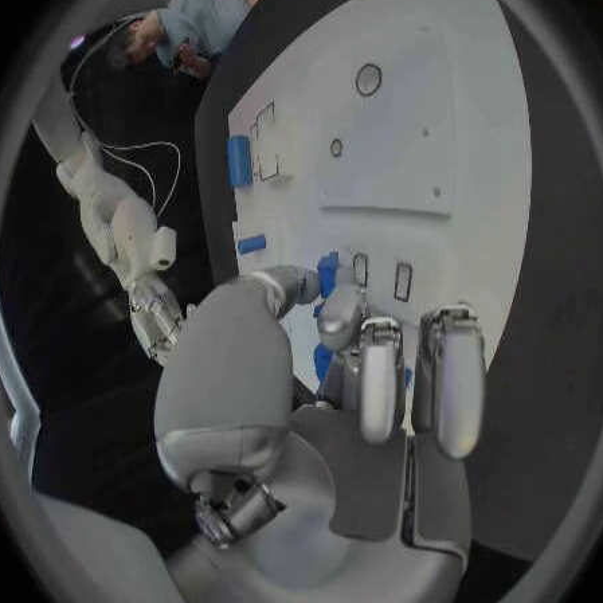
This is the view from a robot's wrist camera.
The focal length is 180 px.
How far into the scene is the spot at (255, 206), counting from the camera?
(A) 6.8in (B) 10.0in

(B)

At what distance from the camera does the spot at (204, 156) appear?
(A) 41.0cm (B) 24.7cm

(A)

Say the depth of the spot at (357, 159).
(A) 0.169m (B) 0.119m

(B)

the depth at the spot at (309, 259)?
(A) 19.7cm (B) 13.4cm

(A)

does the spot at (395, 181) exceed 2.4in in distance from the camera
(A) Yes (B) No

(A)

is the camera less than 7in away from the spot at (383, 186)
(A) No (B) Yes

(B)

